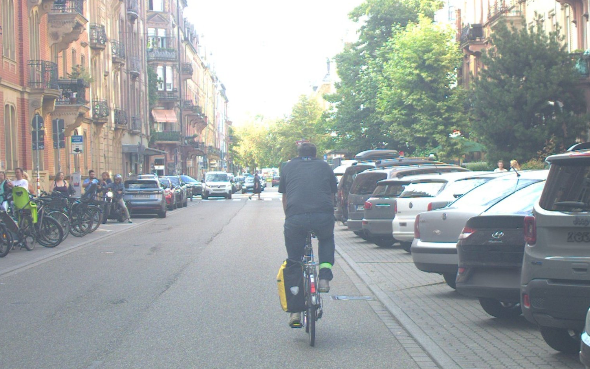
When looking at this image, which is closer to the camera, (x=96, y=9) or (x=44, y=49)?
(x=44, y=49)

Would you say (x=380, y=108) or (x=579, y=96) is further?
(x=380, y=108)

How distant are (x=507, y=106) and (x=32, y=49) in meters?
16.7

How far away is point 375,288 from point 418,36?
50.0 meters

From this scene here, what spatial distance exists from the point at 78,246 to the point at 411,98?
41.0 metres

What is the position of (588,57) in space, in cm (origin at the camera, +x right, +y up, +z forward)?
(1006, 432, 4629)

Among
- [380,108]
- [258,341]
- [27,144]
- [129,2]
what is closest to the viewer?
[258,341]

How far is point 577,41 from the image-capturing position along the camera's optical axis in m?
52.4

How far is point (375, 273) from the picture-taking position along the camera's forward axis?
68.2ft

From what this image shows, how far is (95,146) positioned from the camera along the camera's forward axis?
5412 cm

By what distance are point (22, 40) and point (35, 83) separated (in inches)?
82.2

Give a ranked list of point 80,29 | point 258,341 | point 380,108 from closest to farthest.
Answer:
point 258,341 < point 80,29 < point 380,108

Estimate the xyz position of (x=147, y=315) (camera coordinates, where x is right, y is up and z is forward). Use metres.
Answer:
(-1.64, -1.44, 14.96)

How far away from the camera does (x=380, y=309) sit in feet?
51.2

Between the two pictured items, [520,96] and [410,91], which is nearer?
[520,96]

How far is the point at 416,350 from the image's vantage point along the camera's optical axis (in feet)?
39.2

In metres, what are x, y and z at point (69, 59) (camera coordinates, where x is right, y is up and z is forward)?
(-8.94, 4.90, 53.28)

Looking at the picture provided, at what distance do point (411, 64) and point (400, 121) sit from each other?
11458 mm

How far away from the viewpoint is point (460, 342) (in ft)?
40.3

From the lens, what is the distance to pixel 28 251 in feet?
87.2

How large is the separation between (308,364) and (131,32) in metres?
66.2

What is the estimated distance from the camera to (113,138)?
66.5 metres

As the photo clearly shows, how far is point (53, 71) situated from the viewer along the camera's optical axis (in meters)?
48.7
